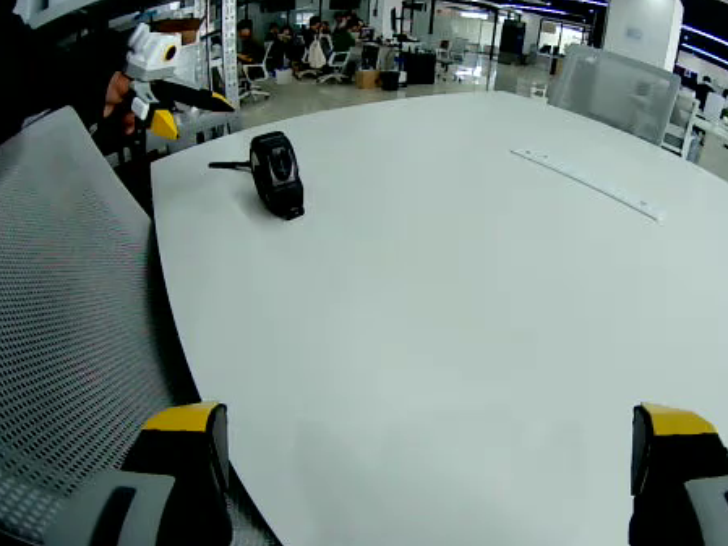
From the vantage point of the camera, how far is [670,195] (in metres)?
0.444

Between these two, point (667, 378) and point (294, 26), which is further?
point (294, 26)

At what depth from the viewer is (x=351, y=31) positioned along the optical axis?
4.333m

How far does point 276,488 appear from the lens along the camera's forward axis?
171 millimetres

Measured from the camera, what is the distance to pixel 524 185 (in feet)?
1.488

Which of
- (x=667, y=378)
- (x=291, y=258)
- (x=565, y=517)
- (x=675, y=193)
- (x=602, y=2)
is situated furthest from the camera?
(x=602, y=2)

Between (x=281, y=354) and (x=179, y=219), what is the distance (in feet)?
0.901

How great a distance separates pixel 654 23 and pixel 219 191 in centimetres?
560.4

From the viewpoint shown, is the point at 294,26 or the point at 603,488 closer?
the point at 603,488

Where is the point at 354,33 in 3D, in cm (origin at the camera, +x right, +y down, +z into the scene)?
(-29.2, -364.6, 435.9)

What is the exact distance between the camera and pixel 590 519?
0.432 ft

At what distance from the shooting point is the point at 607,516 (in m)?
0.129

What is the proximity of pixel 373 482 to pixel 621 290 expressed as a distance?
292 millimetres

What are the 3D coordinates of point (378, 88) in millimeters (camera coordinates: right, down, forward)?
(124, -2406, 4041)

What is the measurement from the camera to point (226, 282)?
314 millimetres

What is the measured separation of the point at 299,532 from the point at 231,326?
0.171 m

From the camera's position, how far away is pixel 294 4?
4.658 metres

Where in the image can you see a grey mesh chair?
(18, 321)

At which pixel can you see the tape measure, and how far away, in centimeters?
(276,172), 38.2 centimeters
